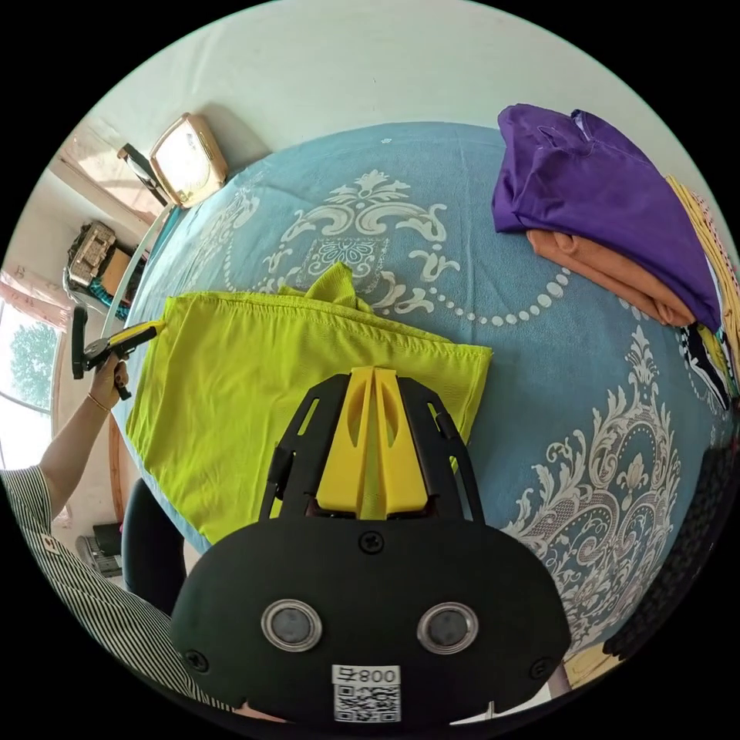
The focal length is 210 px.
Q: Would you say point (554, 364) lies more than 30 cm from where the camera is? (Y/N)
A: N
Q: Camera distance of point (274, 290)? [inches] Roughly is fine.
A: 13 in
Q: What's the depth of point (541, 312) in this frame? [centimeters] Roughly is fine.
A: 20 cm
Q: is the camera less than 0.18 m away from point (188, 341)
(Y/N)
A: N
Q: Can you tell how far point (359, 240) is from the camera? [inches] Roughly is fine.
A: 12 in
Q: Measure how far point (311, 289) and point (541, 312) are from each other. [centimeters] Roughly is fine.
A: 28 cm
